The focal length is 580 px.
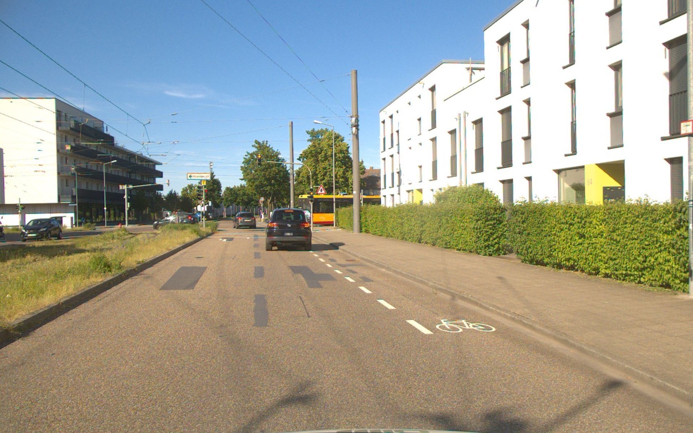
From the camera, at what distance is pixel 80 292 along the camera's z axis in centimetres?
995

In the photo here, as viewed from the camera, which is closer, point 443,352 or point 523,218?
point 443,352

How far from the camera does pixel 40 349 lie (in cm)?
633

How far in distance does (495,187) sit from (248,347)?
67.3 ft

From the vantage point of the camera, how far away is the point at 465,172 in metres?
29.0

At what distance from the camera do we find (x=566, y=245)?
1318cm

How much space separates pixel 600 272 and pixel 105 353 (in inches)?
389

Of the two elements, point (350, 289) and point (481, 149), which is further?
point (481, 149)

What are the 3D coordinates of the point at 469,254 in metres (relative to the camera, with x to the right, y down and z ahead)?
(3.53, 1.17, 17.46)

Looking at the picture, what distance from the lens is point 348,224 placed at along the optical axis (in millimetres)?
42135

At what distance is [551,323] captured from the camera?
24.7 ft

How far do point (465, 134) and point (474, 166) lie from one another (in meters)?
1.68

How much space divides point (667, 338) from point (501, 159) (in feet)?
63.3

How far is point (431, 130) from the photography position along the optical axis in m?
34.3

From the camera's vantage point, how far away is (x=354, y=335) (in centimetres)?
722

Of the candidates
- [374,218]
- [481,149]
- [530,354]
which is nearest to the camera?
[530,354]

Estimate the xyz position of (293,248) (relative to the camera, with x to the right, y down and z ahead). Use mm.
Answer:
(-2387, 1390, 23761)

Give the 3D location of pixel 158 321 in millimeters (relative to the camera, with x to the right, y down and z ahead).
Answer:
(-2673, 1427, 8062)

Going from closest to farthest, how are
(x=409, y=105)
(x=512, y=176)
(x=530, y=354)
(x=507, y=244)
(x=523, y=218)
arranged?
(x=530, y=354), (x=523, y=218), (x=507, y=244), (x=512, y=176), (x=409, y=105)

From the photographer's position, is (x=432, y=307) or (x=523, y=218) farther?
(x=523, y=218)

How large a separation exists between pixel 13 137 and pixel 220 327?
81.9m

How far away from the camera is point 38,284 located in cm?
1031

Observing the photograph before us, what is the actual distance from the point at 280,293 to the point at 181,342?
13.5 ft
